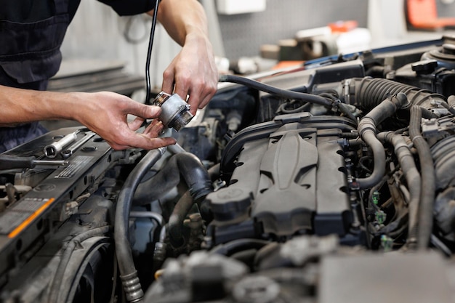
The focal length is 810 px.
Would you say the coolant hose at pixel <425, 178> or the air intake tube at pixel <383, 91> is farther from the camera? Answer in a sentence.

Comparing the coolant hose at pixel <425, 178> with the air intake tube at pixel <383, 91>, the object at greater depth is the air intake tube.

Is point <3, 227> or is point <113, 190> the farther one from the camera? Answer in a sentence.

Between point <3, 227> and point <113, 190>, the one lying at greater depth is point <113, 190>.

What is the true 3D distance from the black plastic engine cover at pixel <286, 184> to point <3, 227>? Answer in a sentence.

The estimated distance from point <3, 227> to the black plastic engine cover at pixel <286, 184> is 2.1 feet.

